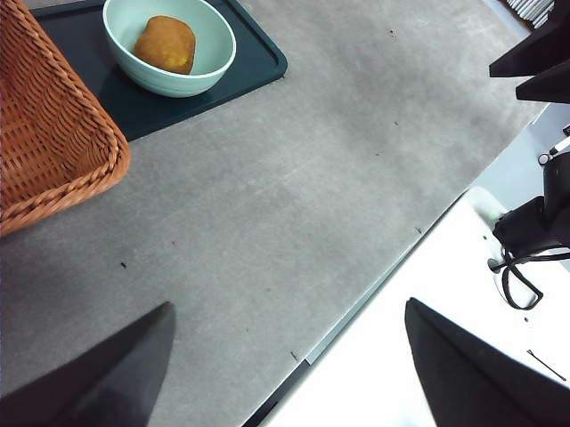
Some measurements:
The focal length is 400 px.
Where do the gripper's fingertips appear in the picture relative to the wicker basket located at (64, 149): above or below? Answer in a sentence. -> In the picture, the gripper's fingertips are below the wicker basket located at (64, 149).
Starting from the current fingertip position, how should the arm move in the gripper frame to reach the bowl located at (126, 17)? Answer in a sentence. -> To touch the bowl, the robot must shift its gripper 16.5 cm left, 11.3 cm up and 34.0 cm forward.
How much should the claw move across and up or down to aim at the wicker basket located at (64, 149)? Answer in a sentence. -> Aligning the claw with the wicker basket in the tool frame takes 18.1 cm left and 0.7 cm up.
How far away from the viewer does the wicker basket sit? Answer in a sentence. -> The camera is separated from the wicker basket by 32.3 cm.
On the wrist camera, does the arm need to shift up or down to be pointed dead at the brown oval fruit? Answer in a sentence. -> To aim directly at the brown oval fruit, the end effector must shift, in its own camera frame, up.
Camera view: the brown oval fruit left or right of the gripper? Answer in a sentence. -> For alignment with the brown oval fruit, the direction of travel is left.
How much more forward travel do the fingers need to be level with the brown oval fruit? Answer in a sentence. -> Looking down the gripper's axis, the fingertips are behind the brown oval fruit by 30.5 cm.
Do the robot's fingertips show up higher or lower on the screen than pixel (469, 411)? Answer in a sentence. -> The robot's fingertips are higher in the frame.
